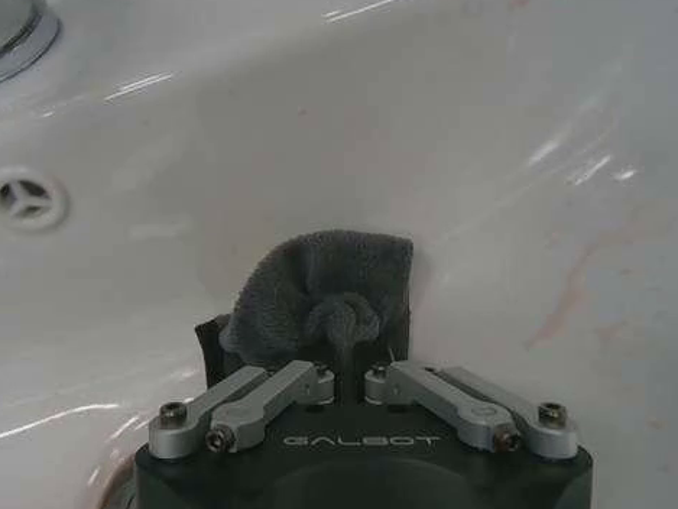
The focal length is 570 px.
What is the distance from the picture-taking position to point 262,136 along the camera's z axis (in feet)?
0.703

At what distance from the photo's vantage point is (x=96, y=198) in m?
0.218

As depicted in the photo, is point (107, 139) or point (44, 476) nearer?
point (107, 139)

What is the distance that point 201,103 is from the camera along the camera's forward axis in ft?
0.670

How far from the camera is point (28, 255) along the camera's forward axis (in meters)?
0.227

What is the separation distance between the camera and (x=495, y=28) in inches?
7.96

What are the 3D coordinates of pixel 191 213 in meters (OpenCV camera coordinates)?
(-0.060, -0.017, 0.228)

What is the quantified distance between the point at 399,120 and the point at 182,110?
0.271ft

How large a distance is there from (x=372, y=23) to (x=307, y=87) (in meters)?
0.032

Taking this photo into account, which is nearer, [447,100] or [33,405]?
[447,100]

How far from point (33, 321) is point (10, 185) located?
6.8cm

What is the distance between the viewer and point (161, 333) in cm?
25.5

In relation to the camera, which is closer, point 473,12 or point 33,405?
point 473,12

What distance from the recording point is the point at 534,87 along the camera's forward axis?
21.6 cm

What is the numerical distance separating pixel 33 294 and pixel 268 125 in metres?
0.127

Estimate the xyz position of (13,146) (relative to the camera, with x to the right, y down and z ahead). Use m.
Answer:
(-0.122, -0.041, 0.204)

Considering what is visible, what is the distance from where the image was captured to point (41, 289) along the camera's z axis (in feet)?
0.781

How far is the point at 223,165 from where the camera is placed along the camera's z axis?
0.717 ft

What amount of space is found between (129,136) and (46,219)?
0.050 meters

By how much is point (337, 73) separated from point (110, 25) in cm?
10.1

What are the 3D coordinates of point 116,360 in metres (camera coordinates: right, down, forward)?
(-0.103, 0.049, 0.258)
